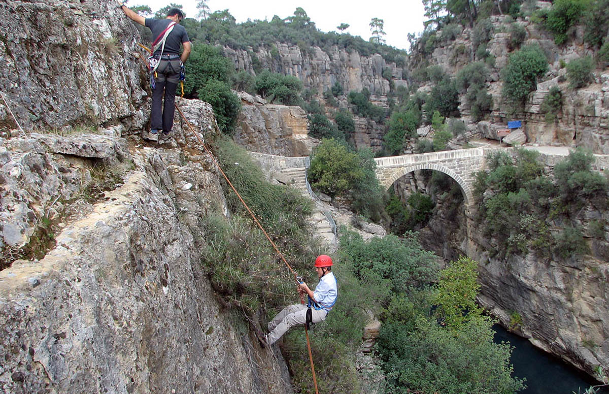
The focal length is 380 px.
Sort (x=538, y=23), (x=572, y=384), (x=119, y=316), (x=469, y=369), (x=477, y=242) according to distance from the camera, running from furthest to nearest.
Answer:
(x=538, y=23), (x=477, y=242), (x=572, y=384), (x=469, y=369), (x=119, y=316)

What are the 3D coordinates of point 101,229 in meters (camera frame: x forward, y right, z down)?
(2.82, -1.51, 0.24)

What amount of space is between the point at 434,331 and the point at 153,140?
29.8ft

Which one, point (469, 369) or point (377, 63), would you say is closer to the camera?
point (469, 369)

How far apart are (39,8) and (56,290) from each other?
3477 mm

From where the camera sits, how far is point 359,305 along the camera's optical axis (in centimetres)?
990

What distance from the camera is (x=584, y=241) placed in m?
15.1

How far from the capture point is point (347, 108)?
49938 millimetres

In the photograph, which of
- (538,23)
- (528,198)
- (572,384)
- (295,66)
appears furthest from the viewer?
(295,66)

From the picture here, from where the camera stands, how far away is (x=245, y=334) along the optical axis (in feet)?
14.7

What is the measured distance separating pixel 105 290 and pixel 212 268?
165 cm

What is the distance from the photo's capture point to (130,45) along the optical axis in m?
5.54

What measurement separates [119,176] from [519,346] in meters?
18.1

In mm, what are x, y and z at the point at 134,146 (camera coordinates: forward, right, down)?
(4699, -2109, -619)

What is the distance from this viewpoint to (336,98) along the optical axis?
5372 centimetres

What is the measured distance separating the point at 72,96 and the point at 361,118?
152 ft

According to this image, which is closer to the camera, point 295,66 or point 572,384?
point 572,384

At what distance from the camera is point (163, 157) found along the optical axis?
5.12m

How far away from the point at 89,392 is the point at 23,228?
1.14 m

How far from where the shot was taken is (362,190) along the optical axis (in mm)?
17703

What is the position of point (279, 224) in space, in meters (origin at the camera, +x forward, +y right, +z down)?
(7.00, -0.46, 0.50)

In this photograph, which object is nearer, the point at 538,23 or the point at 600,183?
the point at 600,183

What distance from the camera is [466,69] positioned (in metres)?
27.0
